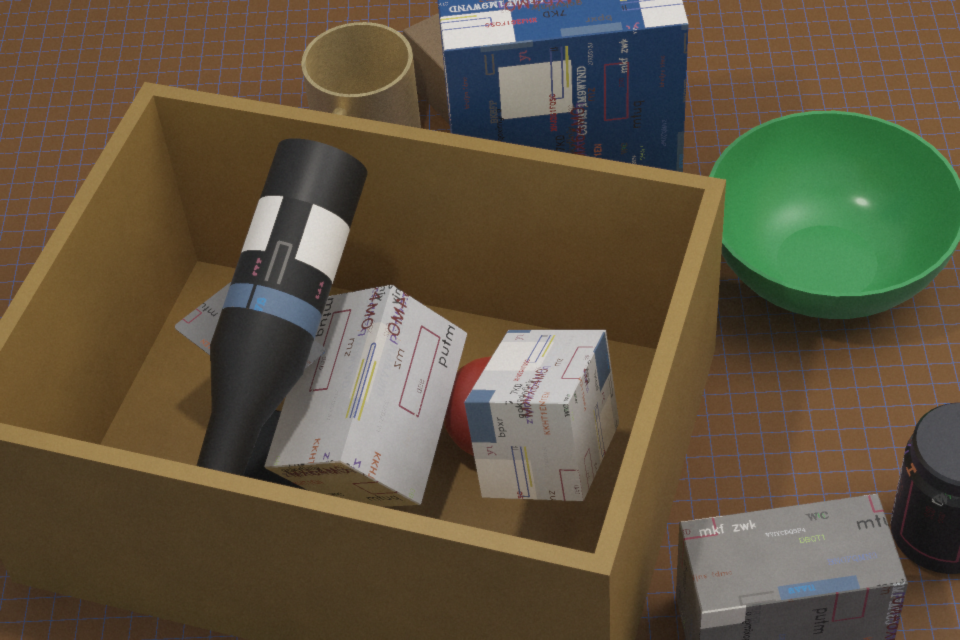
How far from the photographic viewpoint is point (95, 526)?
1072 mm

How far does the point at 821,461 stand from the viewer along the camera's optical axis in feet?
3.90

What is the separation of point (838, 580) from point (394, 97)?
1.685ft

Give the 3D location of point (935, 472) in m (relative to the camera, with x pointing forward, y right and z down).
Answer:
(1.060, 0.270, 0.090)

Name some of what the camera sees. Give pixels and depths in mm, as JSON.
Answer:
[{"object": "bowl", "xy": [837, 213], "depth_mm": 1322}]

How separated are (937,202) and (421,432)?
1.373ft

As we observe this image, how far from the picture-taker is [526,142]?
3.947 ft

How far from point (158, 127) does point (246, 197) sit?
80 millimetres

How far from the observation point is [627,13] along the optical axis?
1.15 meters

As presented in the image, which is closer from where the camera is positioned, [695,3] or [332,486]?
[332,486]

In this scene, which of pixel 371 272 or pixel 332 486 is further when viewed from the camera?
pixel 371 272

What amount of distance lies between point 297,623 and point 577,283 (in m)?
0.31

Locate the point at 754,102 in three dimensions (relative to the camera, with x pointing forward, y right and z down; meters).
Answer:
(1.413, 0.217, -0.172)

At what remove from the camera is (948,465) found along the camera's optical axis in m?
1.06

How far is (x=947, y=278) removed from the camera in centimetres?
128.5

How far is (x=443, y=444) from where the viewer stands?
47.71 inches

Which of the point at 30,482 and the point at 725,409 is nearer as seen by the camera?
the point at 30,482

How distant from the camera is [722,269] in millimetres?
1303
